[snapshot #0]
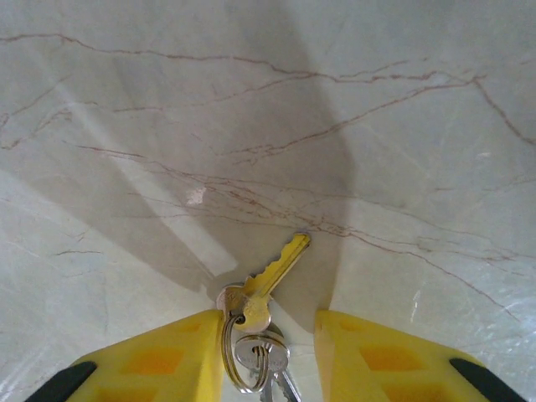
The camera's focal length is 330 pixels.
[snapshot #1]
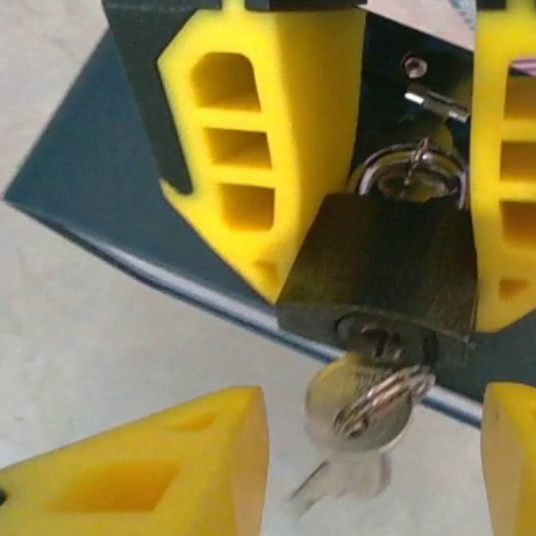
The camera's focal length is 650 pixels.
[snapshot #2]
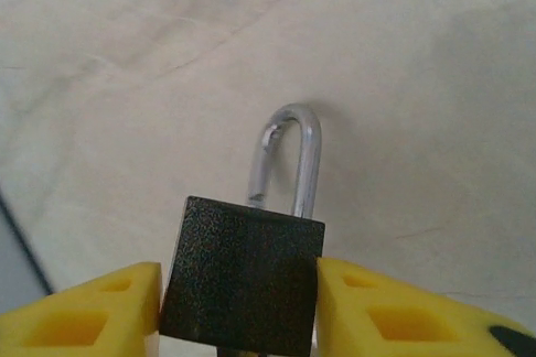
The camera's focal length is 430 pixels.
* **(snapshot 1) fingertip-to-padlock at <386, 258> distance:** 2.5 cm
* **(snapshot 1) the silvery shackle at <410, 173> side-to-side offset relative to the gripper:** right 0.7 cm
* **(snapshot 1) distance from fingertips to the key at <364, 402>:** 1.1 cm
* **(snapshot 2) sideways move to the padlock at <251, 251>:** right 0.3 cm
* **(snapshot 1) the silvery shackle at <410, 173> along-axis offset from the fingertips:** 4.8 cm
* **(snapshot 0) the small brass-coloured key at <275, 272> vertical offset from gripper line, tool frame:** up 2.0 cm
